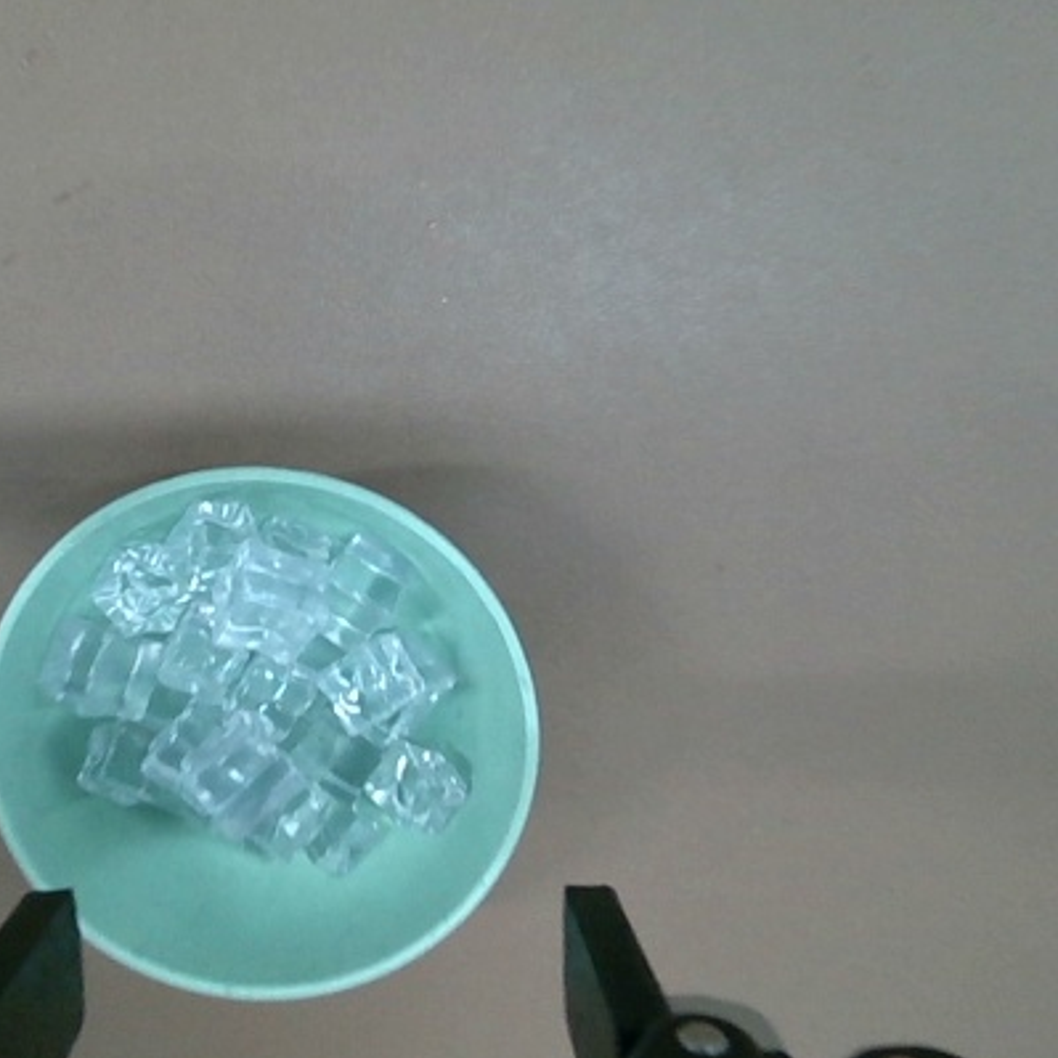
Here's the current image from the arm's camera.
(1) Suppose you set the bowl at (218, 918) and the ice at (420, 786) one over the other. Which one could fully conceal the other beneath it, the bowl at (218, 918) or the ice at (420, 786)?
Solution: the bowl
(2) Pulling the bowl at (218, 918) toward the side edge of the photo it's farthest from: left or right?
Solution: right
